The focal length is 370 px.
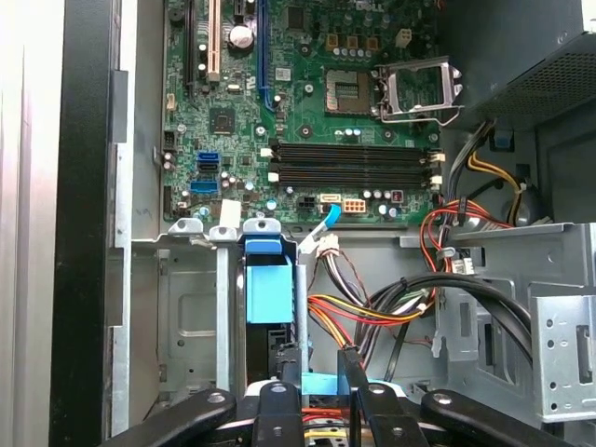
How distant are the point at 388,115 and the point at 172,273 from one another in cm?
23.9

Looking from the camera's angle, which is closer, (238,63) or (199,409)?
(199,409)

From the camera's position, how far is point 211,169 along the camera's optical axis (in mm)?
312

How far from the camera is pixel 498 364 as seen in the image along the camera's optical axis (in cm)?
33.2

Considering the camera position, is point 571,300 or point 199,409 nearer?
point 199,409

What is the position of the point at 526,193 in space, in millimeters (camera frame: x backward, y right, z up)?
(-358, 225, 34)

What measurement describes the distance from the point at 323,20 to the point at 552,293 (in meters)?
0.29

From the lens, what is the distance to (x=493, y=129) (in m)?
0.35

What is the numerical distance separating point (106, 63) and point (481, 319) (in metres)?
0.35

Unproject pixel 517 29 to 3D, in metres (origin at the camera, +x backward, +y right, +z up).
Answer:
(-0.255, 0.154, 0.139)

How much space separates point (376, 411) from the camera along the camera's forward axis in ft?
0.33

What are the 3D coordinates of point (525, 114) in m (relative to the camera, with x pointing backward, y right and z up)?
(-0.324, 0.203, 0.102)

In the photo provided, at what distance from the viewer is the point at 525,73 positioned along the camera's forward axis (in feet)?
0.82

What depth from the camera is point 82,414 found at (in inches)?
5.58

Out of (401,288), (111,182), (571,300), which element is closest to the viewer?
(111,182)

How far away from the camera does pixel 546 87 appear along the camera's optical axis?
0.891 ft

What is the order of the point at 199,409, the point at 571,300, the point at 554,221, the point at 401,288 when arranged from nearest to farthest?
the point at 199,409, the point at 571,300, the point at 401,288, the point at 554,221

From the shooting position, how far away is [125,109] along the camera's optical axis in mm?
159

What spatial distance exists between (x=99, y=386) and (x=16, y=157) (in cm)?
26.5

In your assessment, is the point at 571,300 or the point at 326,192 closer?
the point at 571,300

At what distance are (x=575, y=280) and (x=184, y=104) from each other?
1.009 ft

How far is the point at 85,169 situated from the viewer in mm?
149

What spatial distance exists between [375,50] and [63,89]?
0.916ft
